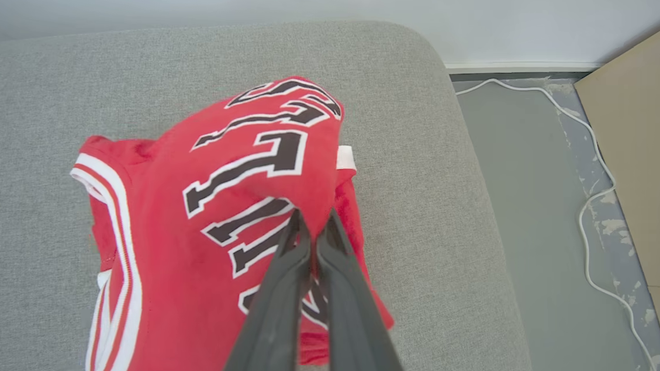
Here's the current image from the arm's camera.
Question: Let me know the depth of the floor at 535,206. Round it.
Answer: Its depth is about 82 centimetres.

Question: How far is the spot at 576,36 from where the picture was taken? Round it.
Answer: About 63 centimetres.

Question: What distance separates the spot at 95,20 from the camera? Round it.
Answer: Looks like 40 centimetres.

